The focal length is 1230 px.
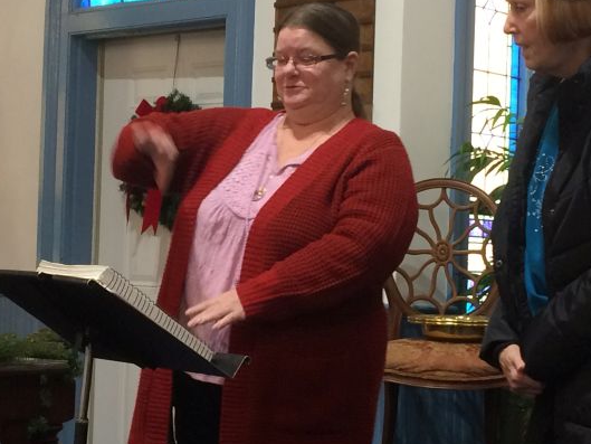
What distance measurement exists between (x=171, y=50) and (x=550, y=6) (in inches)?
157

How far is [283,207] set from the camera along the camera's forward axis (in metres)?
2.14

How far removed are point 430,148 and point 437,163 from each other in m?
0.08

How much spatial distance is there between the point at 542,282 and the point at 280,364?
464 millimetres

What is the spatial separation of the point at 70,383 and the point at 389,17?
2.84 meters

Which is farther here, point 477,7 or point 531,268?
point 477,7

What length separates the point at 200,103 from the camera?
5608 mm

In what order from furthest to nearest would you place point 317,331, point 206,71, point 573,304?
point 206,71 → point 317,331 → point 573,304

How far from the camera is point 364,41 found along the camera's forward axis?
191 inches

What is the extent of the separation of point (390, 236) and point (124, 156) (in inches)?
22.5

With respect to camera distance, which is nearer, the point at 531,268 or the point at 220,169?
the point at 531,268

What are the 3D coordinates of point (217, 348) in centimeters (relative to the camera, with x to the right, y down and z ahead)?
(-14, 22, 214)

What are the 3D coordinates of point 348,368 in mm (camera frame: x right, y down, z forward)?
(90, 251, 2105)

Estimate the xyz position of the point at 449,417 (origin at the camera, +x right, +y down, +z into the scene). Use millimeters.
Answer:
(625, 793, 4984)

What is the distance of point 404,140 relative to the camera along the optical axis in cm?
485

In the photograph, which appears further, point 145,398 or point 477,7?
point 477,7

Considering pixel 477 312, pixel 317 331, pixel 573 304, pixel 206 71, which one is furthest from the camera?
pixel 206 71

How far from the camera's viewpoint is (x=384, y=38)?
485 centimetres

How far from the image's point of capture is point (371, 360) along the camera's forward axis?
2.14 meters

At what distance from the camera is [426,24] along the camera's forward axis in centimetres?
495

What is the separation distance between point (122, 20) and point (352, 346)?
3864 millimetres

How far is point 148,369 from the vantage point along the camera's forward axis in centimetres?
224

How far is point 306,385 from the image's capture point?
2.07m
